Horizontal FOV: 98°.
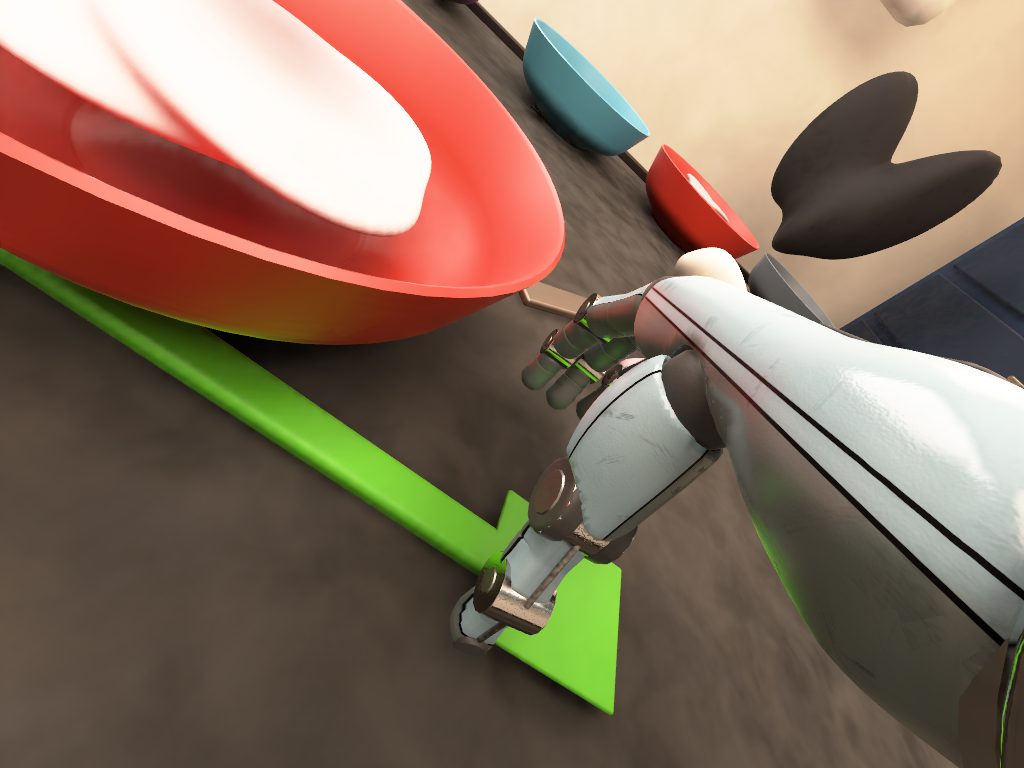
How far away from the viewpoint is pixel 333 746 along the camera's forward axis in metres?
0.134

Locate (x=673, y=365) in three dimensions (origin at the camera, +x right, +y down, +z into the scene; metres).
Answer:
(0.038, -0.004, 0.106)

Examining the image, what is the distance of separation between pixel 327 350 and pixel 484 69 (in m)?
0.682

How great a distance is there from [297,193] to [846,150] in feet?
5.657

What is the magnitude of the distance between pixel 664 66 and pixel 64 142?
2.274m

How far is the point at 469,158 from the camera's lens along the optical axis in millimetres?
306

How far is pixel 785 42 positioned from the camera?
1761 millimetres

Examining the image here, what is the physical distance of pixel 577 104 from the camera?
0.671 meters

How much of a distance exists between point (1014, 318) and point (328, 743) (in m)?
2.004

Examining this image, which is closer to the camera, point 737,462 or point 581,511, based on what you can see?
point 737,462

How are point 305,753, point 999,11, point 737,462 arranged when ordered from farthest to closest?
point 999,11
point 305,753
point 737,462

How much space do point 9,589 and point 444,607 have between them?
0.411 feet

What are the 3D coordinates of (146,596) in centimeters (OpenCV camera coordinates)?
(-10.4, 6.1, 12.8)

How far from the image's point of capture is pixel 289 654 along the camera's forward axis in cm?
14.0

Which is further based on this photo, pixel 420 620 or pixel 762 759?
pixel 762 759

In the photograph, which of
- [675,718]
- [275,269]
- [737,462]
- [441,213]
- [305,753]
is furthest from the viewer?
[441,213]

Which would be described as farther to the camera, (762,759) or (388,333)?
(762,759)

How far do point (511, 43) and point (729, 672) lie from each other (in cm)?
110.7

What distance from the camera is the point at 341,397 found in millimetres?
204

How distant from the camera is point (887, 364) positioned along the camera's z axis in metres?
0.064

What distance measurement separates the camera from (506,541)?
203mm

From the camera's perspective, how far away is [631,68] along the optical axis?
1.925 m

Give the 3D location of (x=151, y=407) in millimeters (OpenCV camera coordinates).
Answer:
(-125, 8, 155)
